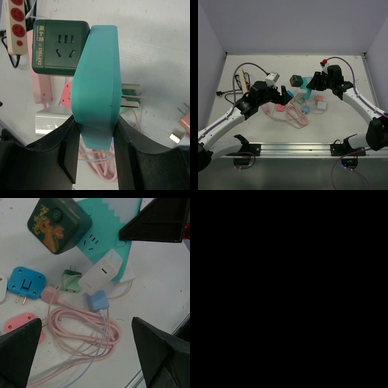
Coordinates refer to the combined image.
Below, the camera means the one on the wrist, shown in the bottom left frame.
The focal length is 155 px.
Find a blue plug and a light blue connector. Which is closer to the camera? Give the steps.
Blue plug: at (26, 282), depth ≈ 30.7 cm
Light blue connector: at (97, 303), depth ≈ 34.8 cm
Depths: 30.7 < 34.8
Closer: blue plug
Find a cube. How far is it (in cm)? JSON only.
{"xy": [59, 223], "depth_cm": 17.8}
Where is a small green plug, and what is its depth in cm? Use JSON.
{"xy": [70, 282], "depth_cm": 33.5}
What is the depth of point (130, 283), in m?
0.44
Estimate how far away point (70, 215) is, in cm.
17.4
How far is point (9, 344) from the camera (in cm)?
9.1
